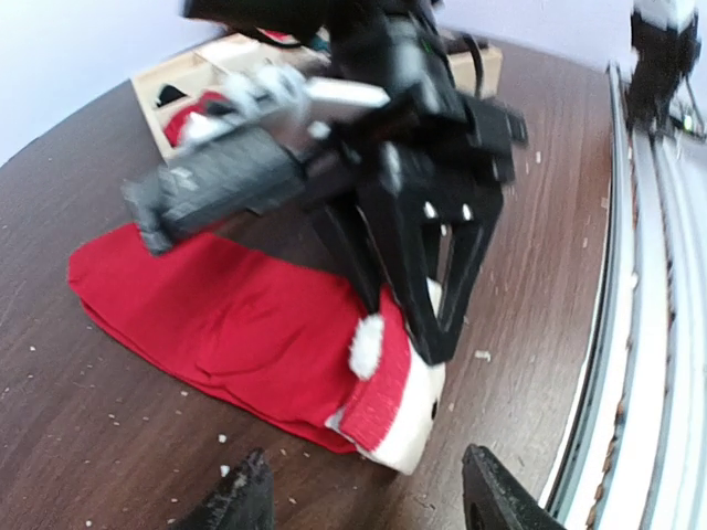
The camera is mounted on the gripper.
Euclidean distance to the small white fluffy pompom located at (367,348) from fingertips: 5.3 centimeters
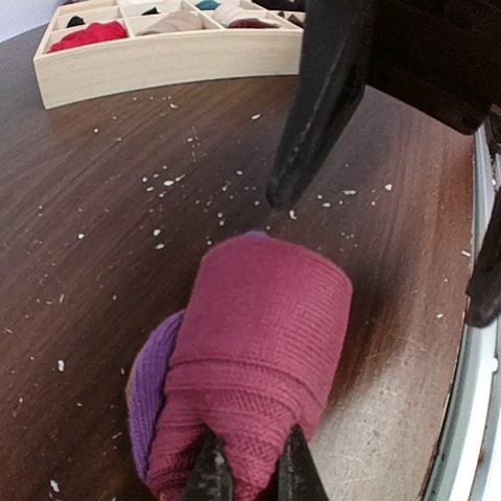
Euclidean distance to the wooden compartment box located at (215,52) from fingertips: 30.7 centimeters
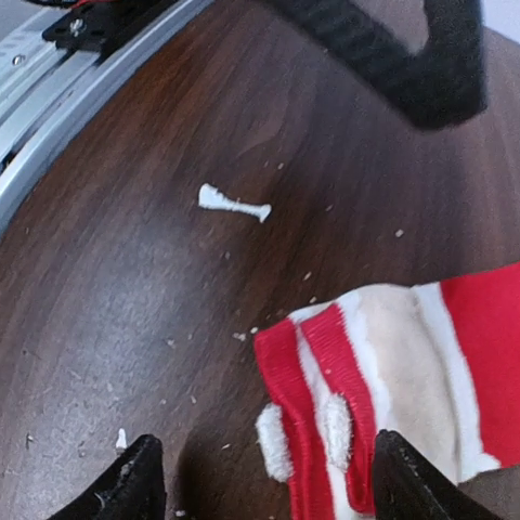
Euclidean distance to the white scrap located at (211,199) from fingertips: 10.4 centimeters
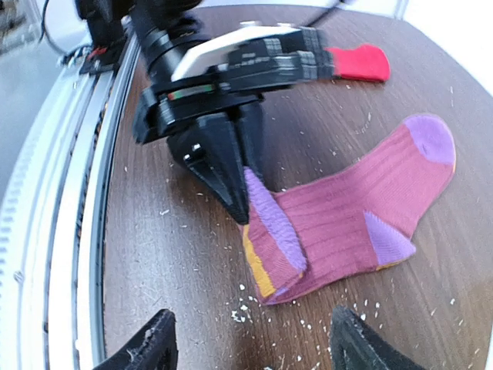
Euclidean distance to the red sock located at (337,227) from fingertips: 12.1 centimeters
